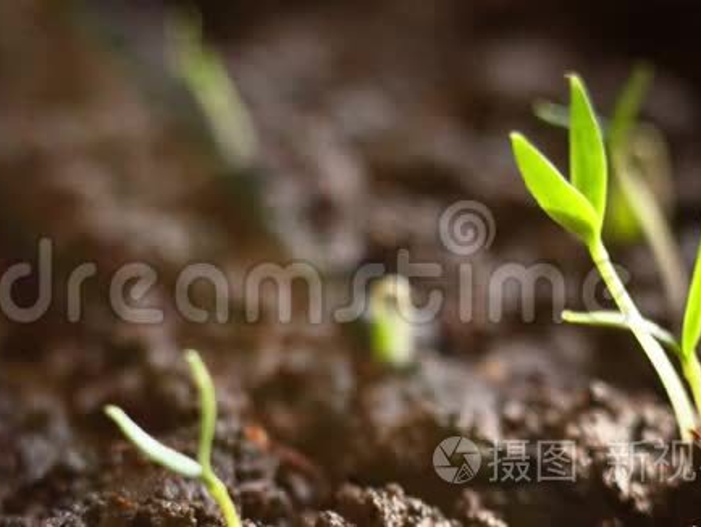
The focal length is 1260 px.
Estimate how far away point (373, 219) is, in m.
0.190
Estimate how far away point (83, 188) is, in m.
0.195
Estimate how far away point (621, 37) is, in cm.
22.7
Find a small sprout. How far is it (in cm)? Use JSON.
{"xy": [588, 225], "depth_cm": 12.9}
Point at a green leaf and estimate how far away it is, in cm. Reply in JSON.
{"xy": [700, 286], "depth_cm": 12.9}
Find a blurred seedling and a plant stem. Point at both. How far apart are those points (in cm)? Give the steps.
Blurred seedling: pixel (637, 181), depth: about 17.6 cm
Plant stem: pixel (646, 343), depth: about 13.2 cm
Offset in the image plane: about 2.2 cm
Depth offset = 17.6 - 13.2 = 4.4 cm
Straight-line distance = sqrt(offset in the image plane^2 + depth offset^2) = sqrt(2.2^2 + 4.4^2) = 4.9 cm
